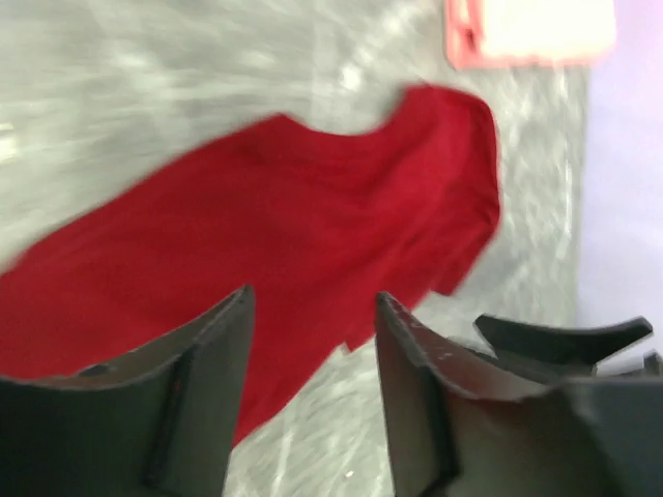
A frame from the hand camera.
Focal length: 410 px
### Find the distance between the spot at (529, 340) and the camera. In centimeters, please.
Around 32.7 cm.

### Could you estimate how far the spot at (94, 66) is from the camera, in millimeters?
Around 218 mm.

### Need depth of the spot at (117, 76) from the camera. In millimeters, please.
Around 225 mm.

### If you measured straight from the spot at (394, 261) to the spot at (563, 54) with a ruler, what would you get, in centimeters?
Around 29.4 cm.

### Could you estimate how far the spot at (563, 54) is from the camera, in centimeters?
Around 41.6 cm.

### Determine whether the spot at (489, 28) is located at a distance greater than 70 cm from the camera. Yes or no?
No.

